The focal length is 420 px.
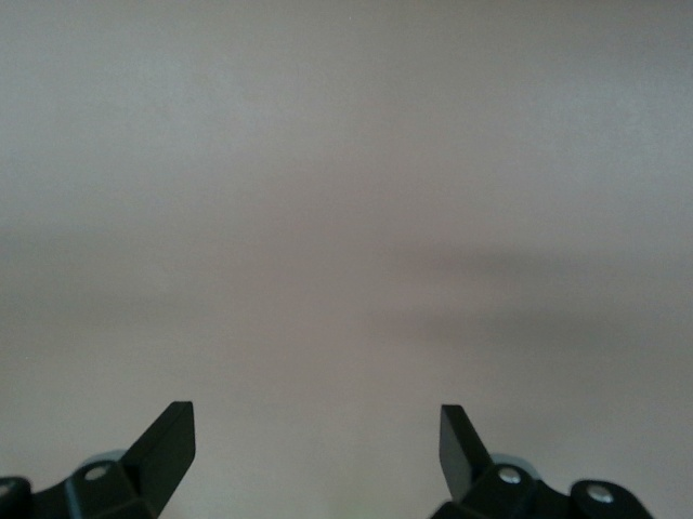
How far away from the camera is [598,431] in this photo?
1.923 feet

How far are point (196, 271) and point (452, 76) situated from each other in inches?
15.75

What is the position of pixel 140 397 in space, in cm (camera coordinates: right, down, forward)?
(-29.9, 19.5, 59.5)

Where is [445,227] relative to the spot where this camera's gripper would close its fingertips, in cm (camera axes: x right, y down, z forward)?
(13.2, -10.2, 36.5)

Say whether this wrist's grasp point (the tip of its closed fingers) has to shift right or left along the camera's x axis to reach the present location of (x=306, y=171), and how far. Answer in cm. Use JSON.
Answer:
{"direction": "left", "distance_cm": 4.1}

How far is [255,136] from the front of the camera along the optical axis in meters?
0.510

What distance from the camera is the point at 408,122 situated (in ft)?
1.647

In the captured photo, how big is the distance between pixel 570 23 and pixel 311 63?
0.300 meters

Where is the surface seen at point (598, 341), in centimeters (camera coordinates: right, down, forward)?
(33.3, 10.7, 55.7)

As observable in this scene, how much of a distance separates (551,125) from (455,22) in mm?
166

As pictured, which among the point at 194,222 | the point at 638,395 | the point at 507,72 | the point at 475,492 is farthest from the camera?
the point at 638,395

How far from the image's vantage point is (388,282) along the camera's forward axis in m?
0.547

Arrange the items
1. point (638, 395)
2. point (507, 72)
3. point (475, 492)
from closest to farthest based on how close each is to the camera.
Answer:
point (475, 492), point (507, 72), point (638, 395)

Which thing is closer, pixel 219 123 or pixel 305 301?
pixel 219 123

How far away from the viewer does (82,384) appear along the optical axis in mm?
593

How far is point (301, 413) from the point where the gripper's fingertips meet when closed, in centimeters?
46.0

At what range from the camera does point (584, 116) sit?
0.495 meters

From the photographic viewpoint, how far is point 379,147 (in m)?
0.509

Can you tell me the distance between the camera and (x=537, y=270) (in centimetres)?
53.8

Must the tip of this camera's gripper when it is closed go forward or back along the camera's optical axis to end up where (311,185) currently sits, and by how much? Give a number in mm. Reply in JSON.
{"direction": "forward", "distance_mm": 357}

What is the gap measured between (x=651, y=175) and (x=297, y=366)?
51.1 cm

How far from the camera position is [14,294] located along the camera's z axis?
56.5 centimetres

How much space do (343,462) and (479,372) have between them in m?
0.237

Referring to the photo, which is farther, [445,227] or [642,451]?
[642,451]

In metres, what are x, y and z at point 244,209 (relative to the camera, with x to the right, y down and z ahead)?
(-0.133, -0.066, 0.529)

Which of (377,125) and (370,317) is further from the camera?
(370,317)

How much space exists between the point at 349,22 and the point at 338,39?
0.022 m
